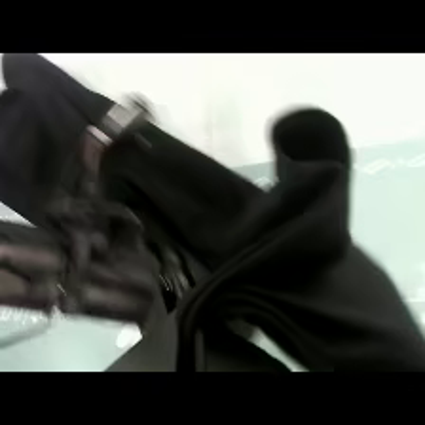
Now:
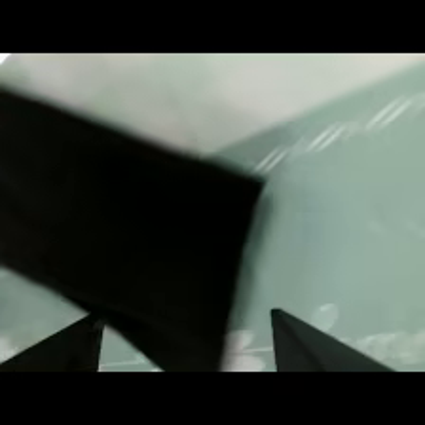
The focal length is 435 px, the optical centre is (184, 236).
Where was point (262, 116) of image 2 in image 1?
[250, 158]
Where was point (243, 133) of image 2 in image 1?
[236, 164]
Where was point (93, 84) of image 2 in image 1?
[146, 105]
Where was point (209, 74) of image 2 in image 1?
[226, 126]
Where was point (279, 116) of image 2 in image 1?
[260, 161]
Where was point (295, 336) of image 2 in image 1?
on the gripper
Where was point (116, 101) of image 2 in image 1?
[159, 120]
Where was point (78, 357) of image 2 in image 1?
on the gripper
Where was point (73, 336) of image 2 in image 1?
on the gripper
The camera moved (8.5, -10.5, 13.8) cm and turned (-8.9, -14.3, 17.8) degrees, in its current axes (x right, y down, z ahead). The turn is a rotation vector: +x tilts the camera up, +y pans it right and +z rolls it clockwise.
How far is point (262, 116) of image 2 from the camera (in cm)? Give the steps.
Match in image 1: (250, 158)
Lens distortion: small
Without the rotation = (250, 158) rotated by (8.9, 14.3, -17.8) degrees = (330, 42)
Parallax in y = 42 − 116 = -74 px
Pixels from centre = 42 − 236 = -194 px
Depth = (focal length × move down − pixels from centre × move ahead) / parallax = (435 × (-10.5) − (-194) × 13.8) / (-74) = (-4567.5 − (-2677.2)) / (-74) = -1890.3 / (-74) = 25.5 cm
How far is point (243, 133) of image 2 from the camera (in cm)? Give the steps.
Match in image 1: (236, 164)
Lens distortion: small
Without the rotation = (236, 164) rotated by (8.9, 14.3, -17.8) degrees = (316, 55)
Parallax in y = 55 − 133 = -78 px
Pixels from centre = 55 − 236 = -181 px
Depth = (focal length × move down − pixels from centre × move ahead) / parallax = (435 × (-10.5) − (-181) × 13.8) / (-78) = (-4567.5 − (-2497.8)) / (-78) = -2069.7 / (-78) = 26.5 cm
